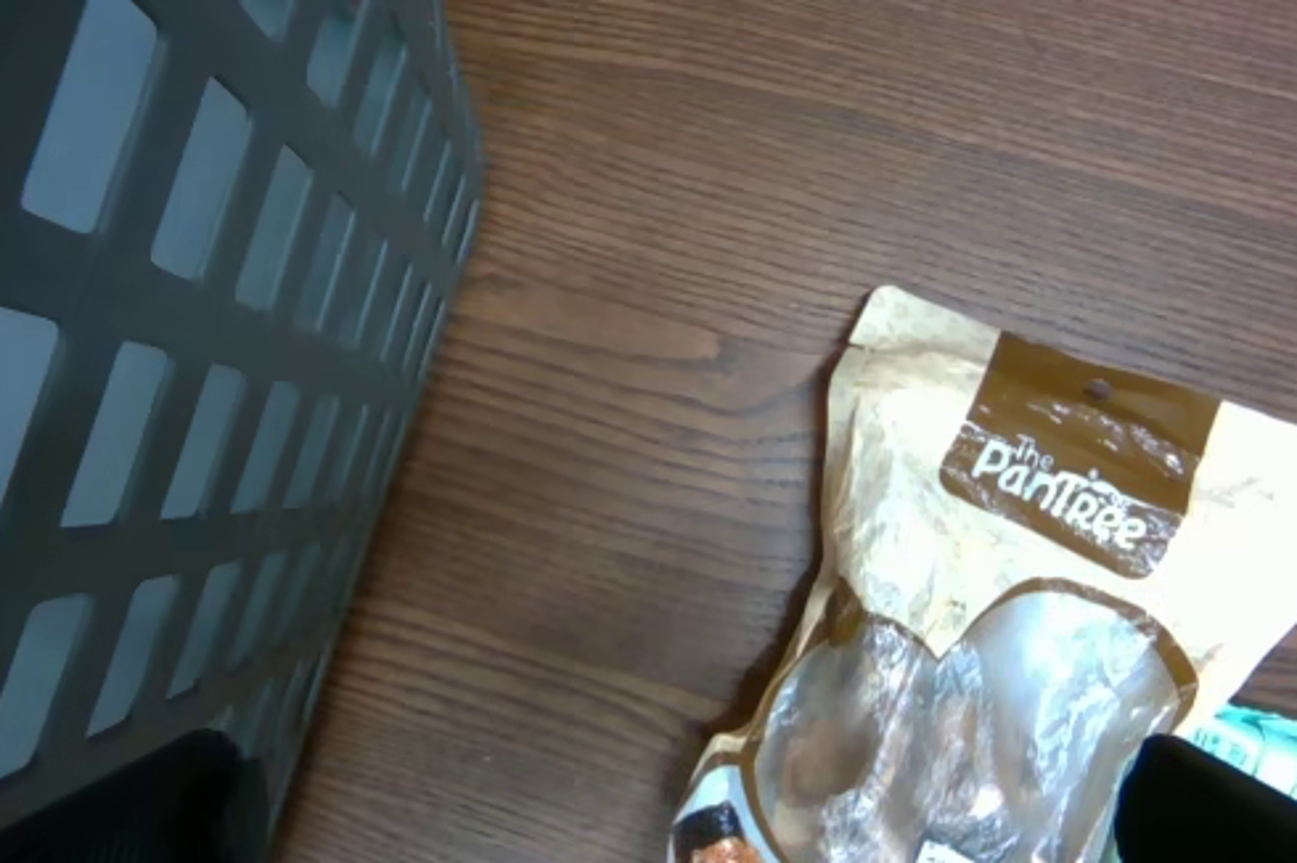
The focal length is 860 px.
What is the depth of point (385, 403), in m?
0.26
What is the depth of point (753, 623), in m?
0.30
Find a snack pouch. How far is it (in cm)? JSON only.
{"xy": [1086, 520], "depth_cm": 25.9}
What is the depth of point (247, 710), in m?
0.22
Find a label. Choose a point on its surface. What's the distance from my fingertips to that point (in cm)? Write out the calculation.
Where the fingertips would meet: at (653, 783), depth ≈ 9.5 cm
Label: at (1078, 446), depth ≈ 26.2 cm
Ahead = object depth − fingertip depth = 26.2 − 9.5 = 16.7 cm
Right of the fingertips ≈ 12.8 cm
Down from the fingertips ≈ -4.4 cm
Total distance = √(ahead² + right² + down²) = √(16.7² + 12.8² + (-4.4)²) = 21.5 cm
